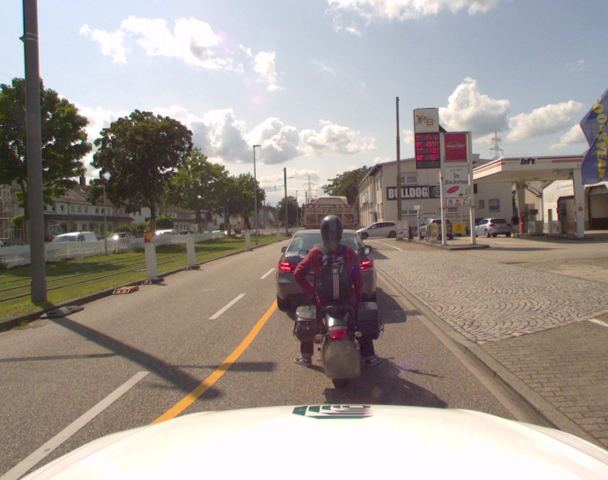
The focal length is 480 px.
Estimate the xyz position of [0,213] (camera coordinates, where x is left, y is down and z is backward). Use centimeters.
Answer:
(3069, -269, -4993)

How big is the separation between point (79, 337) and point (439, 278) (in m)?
8.46

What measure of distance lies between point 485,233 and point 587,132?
20104 mm

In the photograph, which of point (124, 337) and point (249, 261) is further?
point (249, 261)

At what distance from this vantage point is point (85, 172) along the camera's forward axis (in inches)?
1150

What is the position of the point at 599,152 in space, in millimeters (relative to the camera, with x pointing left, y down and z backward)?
(-10353, -3037, -16090)

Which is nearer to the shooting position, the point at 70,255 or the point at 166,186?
the point at 70,255

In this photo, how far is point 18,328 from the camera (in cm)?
857

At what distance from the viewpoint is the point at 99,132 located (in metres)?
41.5

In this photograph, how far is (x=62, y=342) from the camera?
712cm

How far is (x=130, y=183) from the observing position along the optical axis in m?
38.4

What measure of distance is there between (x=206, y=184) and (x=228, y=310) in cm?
5066

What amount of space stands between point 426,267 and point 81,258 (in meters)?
21.7

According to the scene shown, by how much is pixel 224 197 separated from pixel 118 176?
101ft

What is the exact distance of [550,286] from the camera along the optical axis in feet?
31.7

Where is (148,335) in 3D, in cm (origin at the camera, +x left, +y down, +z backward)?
(223, 135, -709)

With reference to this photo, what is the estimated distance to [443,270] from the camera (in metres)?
14.1

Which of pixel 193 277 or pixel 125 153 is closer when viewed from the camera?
pixel 193 277

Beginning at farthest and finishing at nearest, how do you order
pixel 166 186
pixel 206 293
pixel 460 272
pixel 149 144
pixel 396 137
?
pixel 166 186
pixel 149 144
pixel 396 137
pixel 460 272
pixel 206 293

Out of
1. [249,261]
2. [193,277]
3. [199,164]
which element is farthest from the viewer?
[199,164]

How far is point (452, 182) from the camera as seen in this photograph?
82.6 ft

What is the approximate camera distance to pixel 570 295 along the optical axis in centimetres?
856

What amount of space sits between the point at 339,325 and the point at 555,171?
2954 centimetres
